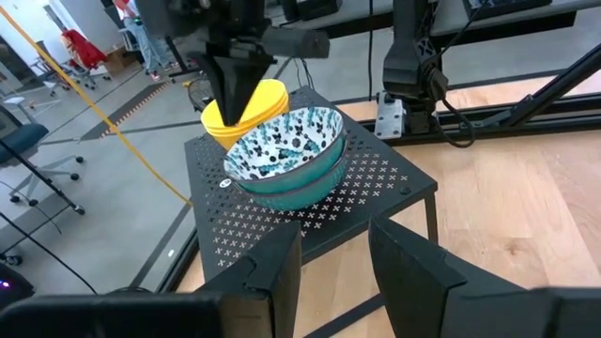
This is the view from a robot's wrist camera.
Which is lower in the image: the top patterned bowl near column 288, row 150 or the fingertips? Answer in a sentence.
The fingertips are lower in the image.
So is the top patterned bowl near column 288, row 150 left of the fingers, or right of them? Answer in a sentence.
Relative to the end effector, the top patterned bowl near column 288, row 150 falls on the left.
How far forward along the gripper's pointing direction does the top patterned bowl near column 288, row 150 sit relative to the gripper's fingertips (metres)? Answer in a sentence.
The approach depth from the fingertips to the top patterned bowl near column 288, row 150 is about 0.196 m.
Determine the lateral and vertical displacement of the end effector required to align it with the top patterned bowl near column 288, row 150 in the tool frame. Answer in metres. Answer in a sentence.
Move the gripper 0.025 m to the left and 0.028 m down.
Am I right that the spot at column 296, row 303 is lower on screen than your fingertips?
Yes.
